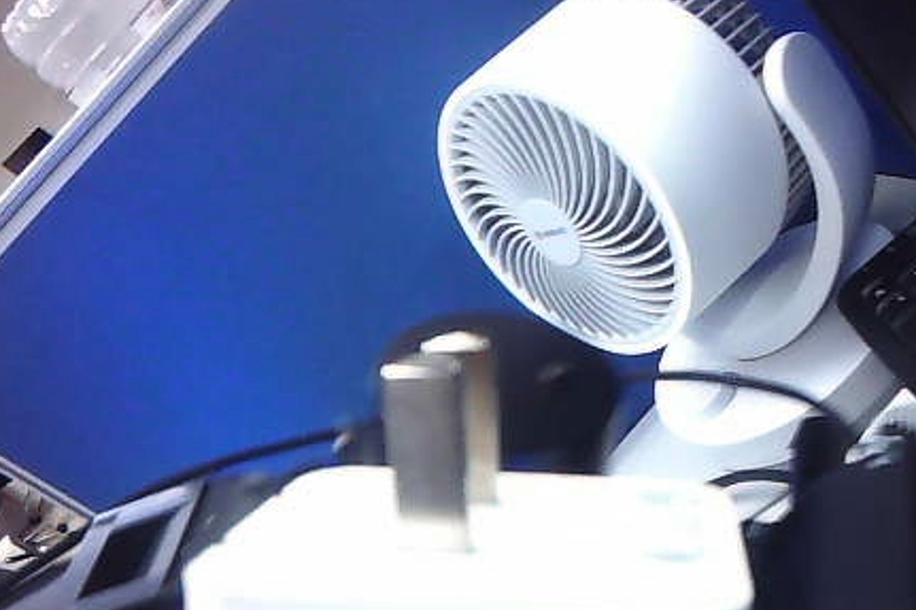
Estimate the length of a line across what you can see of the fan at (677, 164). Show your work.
True size: about 24.8 cm
Edges: (441, 126), (869, 196)
Size in the image = sqrt((869 - 441)^2 + (196 - 126)^2) = 434 px
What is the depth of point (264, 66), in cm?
60.0
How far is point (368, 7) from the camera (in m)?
0.61
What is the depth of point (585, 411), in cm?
22.9
